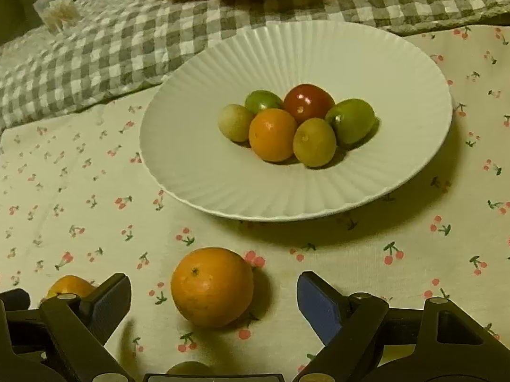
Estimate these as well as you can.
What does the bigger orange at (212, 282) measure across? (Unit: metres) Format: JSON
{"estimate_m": 0.040}
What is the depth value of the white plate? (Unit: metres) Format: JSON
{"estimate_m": 0.212}
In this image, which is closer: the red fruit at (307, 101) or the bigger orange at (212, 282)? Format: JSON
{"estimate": "bigger orange"}
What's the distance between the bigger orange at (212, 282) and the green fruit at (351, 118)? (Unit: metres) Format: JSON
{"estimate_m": 0.122}
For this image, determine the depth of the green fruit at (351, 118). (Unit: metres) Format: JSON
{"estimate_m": 0.192}
